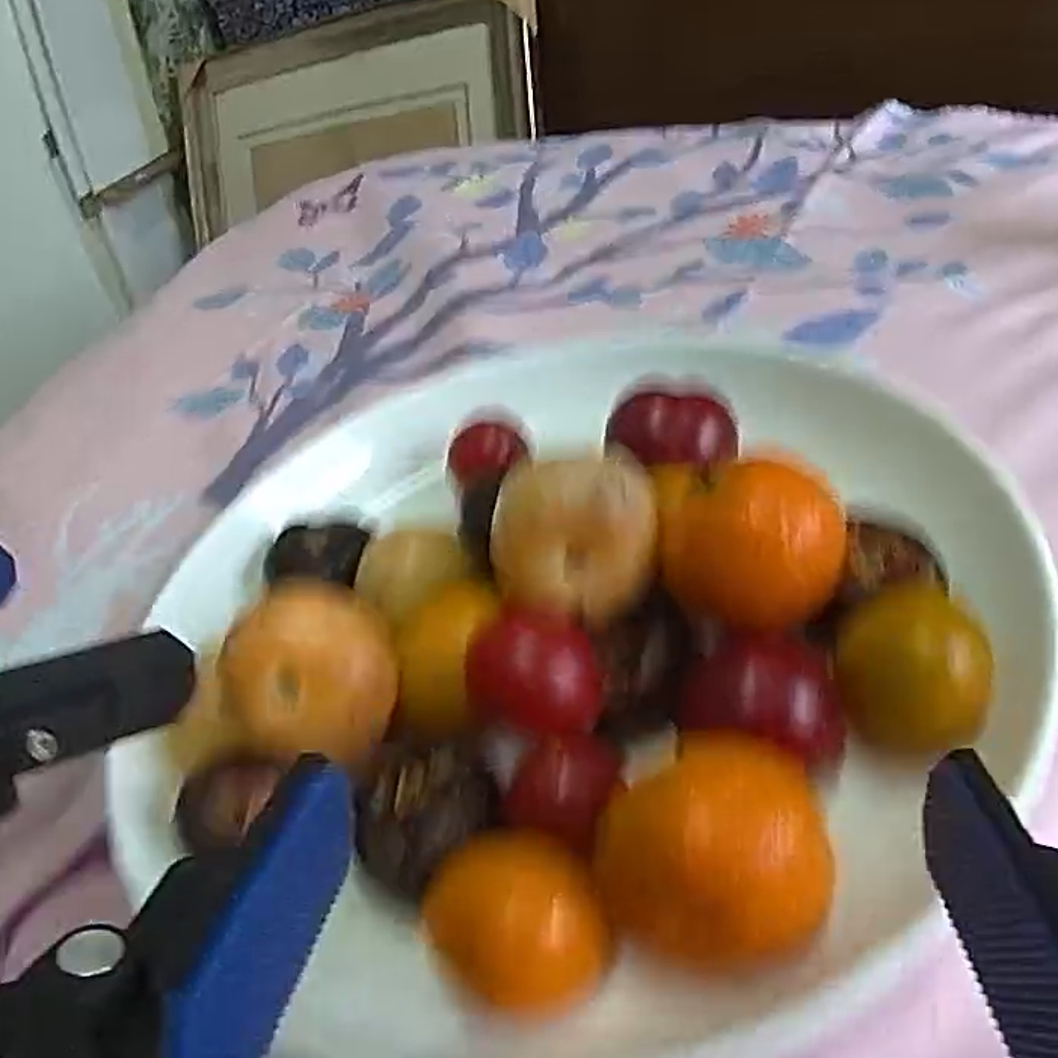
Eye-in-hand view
Should a person facing the camera turn left to look at the orange seen at <714, 861>? -> yes
To approach the orange seen at <714, 861>, should a gripper at the image's centre head right or left in the picture? -> right
